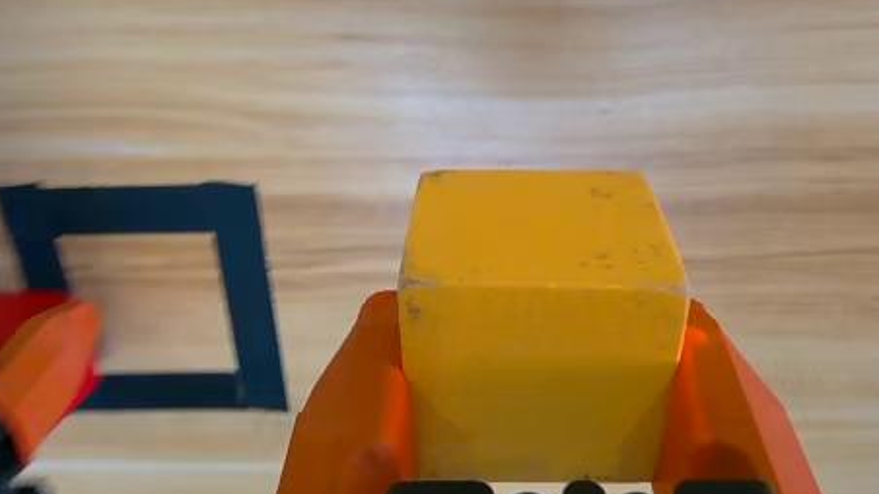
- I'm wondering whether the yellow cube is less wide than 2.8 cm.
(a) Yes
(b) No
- (b) No
